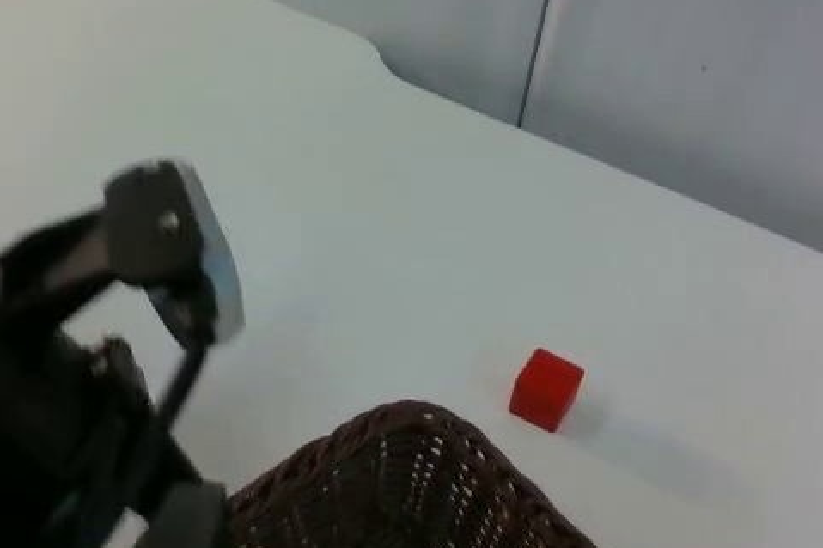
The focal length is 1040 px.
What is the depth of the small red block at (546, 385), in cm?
59.2
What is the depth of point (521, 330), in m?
0.633
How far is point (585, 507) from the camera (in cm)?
55.6
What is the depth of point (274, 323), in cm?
64.0
